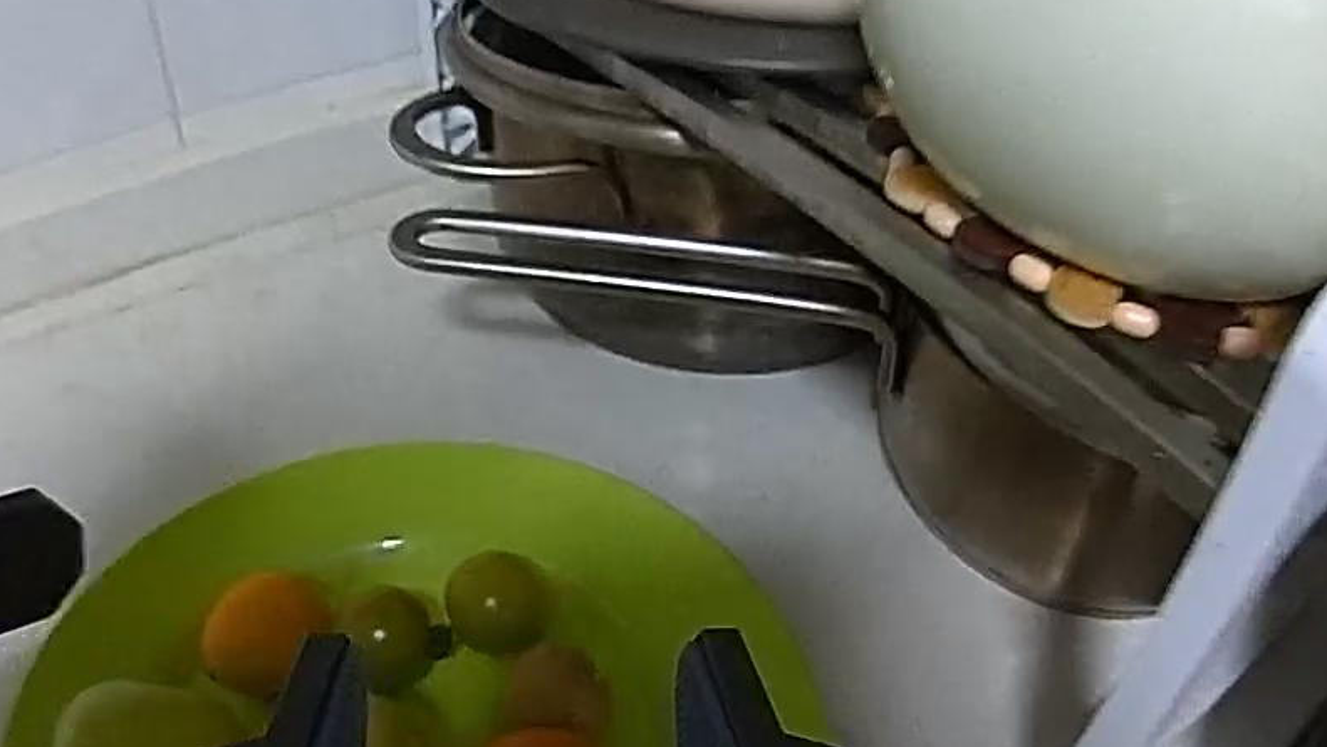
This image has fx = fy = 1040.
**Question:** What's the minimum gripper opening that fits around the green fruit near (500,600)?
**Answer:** 2.9 centimeters.

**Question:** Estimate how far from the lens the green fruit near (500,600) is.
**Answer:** 27.9 centimeters.

